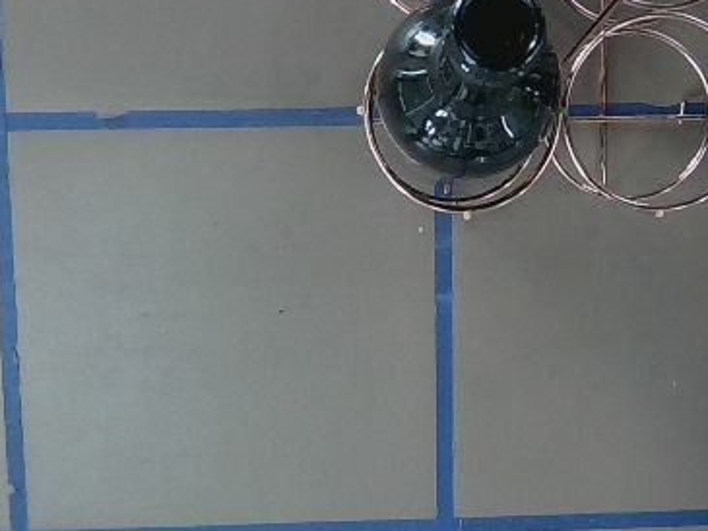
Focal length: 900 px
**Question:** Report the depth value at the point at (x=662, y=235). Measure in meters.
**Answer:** 0.500 meters

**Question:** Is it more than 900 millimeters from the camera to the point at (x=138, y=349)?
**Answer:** no

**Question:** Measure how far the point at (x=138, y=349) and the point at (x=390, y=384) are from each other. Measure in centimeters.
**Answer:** 14.5 centimeters

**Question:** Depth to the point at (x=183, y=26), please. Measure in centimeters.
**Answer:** 49.8 centimeters

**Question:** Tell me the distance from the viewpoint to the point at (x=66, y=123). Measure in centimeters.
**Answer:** 51.0 centimeters

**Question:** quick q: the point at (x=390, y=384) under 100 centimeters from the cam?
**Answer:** yes

